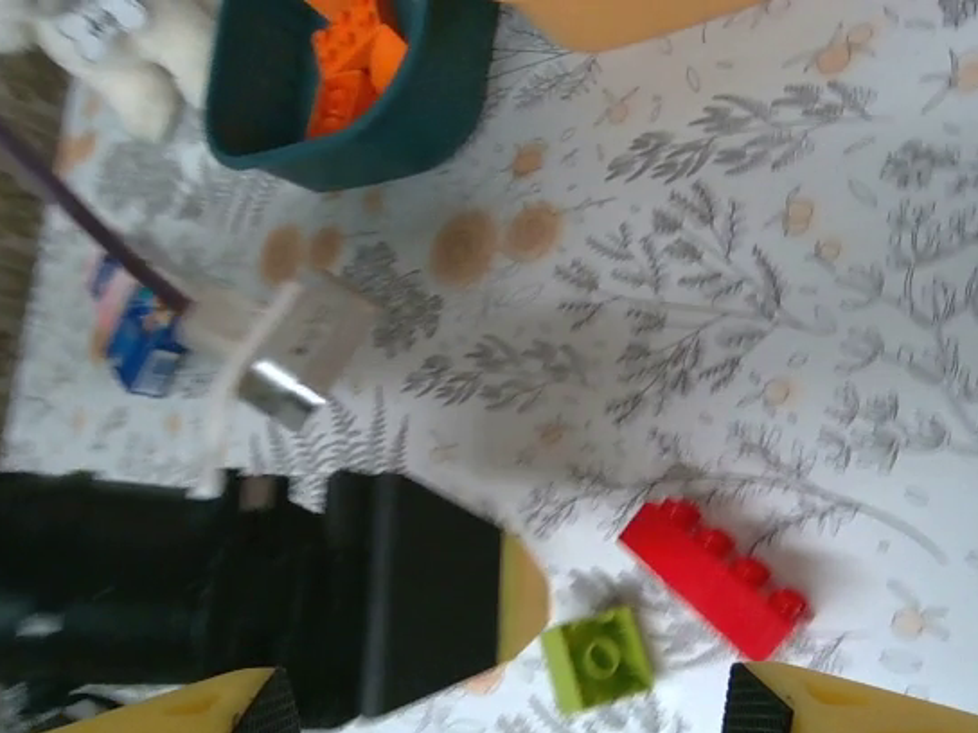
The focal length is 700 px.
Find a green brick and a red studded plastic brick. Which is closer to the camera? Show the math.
Green brick: pixel (599, 665), depth ≈ 26.1 cm
Red studded plastic brick: pixel (727, 588), depth ≈ 22.8 cm
Compare the depths: 22.8 < 26.1
Closer: red studded plastic brick
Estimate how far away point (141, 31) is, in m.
0.457
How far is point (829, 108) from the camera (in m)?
0.263
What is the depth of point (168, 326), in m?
0.459
